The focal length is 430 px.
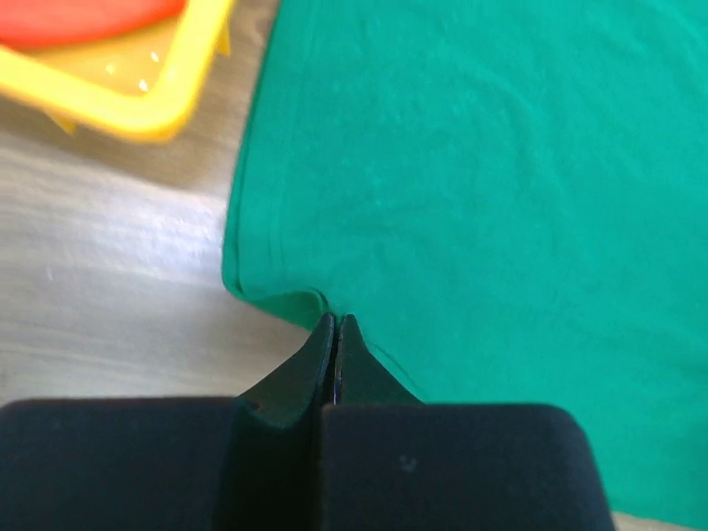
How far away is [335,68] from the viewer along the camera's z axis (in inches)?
8.74

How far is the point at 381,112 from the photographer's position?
22.8 centimetres

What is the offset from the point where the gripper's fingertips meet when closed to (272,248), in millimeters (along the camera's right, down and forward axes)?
(-34, -30, 59)

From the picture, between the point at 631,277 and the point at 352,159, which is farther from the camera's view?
the point at 631,277

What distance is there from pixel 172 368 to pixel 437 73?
8.03 inches

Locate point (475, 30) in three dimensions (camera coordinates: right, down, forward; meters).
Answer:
(0.067, -0.137, 0.244)

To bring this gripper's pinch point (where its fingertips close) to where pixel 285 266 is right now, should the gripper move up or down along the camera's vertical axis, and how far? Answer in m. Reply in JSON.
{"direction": "up", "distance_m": 0.021}

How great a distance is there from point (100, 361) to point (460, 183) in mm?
198

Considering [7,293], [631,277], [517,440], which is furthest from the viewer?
[631,277]

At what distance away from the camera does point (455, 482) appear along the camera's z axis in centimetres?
2.9

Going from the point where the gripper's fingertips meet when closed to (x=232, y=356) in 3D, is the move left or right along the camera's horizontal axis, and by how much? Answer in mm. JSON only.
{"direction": "left", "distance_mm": 52}

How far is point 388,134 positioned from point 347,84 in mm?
33

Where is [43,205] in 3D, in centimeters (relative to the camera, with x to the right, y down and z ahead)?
(-13.5, -2.8, 18.5)

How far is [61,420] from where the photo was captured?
3.2 centimetres

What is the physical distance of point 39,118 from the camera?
0.609ft

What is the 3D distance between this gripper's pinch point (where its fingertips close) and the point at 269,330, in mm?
69

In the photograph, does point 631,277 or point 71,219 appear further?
point 631,277

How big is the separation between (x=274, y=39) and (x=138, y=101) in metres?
0.100

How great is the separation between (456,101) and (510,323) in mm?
128

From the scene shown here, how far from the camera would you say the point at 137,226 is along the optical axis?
0.194m

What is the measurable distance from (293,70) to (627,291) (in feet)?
0.769

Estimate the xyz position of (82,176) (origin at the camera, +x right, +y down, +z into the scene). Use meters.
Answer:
(-0.121, -0.042, 0.189)

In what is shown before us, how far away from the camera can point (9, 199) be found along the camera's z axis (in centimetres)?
18.2

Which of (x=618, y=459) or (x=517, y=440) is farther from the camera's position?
(x=618, y=459)

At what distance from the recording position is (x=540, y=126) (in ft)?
0.832

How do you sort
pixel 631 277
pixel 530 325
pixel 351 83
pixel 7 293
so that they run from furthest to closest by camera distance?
pixel 631 277 → pixel 530 325 → pixel 351 83 → pixel 7 293

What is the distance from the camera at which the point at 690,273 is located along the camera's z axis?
0.280 m
